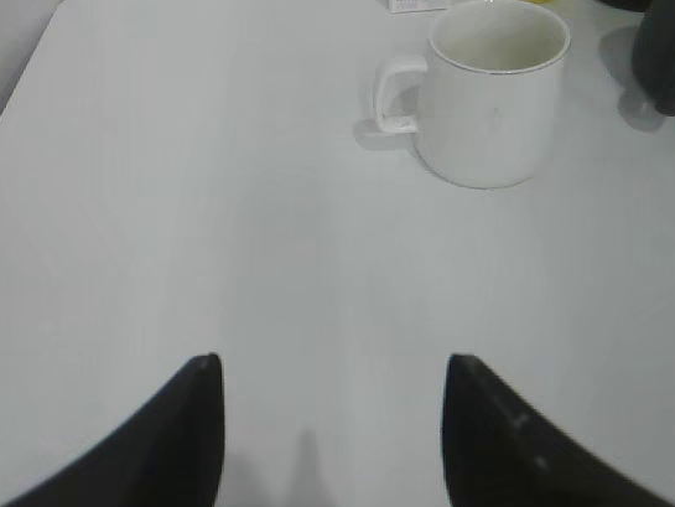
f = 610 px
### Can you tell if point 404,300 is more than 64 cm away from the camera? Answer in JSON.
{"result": false}

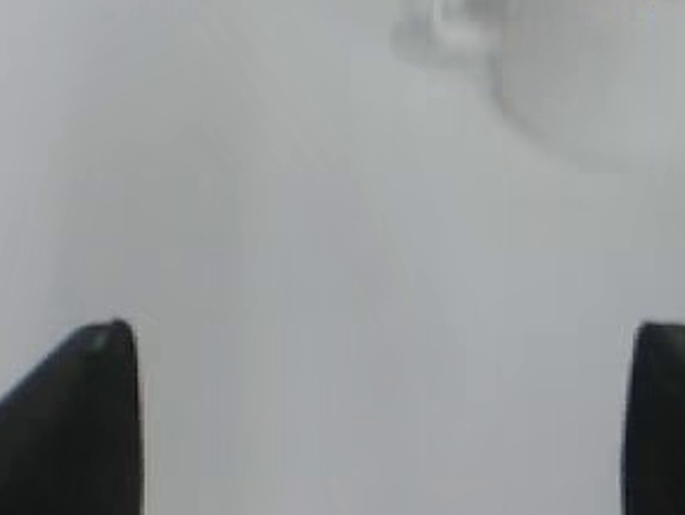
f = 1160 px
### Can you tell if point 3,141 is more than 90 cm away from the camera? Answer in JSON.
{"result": false}

